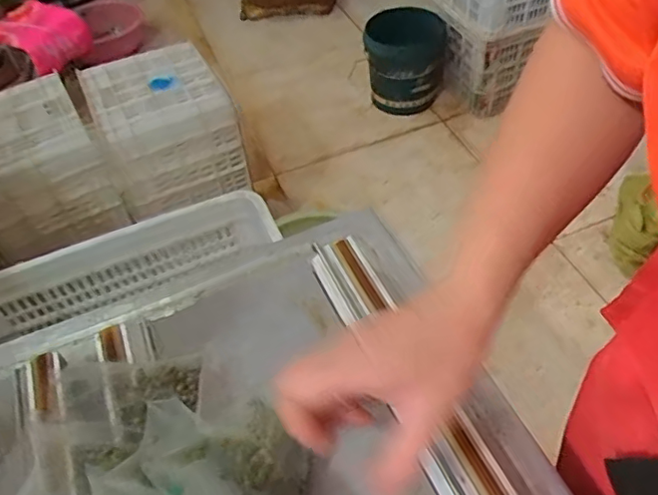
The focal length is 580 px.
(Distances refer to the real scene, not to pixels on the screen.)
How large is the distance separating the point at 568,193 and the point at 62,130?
115.7cm

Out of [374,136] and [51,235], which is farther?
[374,136]

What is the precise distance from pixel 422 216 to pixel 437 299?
133.0 cm

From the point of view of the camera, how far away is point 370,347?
13.53 inches

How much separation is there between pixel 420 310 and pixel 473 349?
0.136ft

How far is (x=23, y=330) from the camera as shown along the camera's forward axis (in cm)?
104.1

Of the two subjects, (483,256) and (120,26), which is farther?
(120,26)

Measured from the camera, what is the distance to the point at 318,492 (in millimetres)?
410

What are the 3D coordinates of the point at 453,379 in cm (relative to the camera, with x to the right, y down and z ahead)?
(6.9, 7.3, 32.2)

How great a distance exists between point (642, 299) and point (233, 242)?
0.872 meters

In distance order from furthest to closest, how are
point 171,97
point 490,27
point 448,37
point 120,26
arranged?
point 120,26
point 448,37
point 490,27
point 171,97

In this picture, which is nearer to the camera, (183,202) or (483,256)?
(483,256)

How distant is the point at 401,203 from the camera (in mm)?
1740

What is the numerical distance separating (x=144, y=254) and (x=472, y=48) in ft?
4.226

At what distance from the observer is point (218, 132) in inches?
50.15

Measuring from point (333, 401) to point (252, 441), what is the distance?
0.082m

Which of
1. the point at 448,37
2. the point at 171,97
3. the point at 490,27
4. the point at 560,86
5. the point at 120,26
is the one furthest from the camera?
the point at 120,26

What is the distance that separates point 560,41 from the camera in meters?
0.355

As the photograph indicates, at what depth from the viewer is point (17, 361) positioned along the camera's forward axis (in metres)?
0.535

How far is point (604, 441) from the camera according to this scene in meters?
0.480

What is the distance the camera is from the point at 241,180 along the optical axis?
142.3cm

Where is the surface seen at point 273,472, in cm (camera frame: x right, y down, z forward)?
(-3.5, 14.4, 37.2)

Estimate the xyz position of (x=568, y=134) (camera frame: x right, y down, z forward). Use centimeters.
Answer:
(14.7, -6.9, 35.7)
